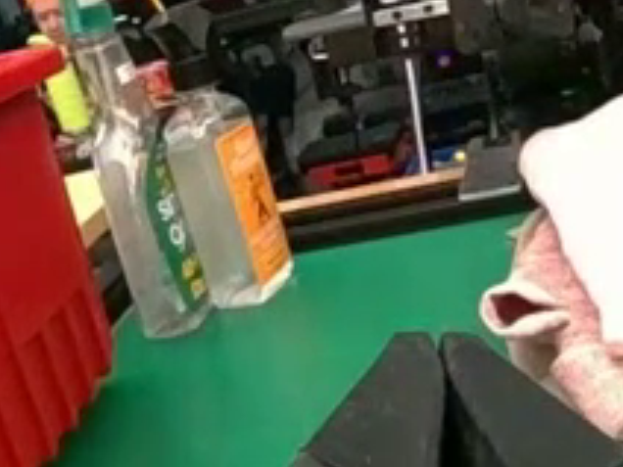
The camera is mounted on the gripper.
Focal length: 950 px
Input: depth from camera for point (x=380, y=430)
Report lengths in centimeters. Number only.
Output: 8.0
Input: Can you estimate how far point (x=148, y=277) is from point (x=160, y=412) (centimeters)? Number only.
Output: 13.1
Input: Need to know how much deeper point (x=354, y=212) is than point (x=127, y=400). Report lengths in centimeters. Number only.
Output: 23.4
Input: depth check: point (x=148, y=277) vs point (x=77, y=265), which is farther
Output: point (x=148, y=277)
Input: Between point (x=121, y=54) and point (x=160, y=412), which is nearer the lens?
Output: point (x=160, y=412)
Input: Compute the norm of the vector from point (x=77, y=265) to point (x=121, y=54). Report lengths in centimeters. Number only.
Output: 16.9
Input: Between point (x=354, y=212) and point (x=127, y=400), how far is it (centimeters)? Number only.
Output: 30.7
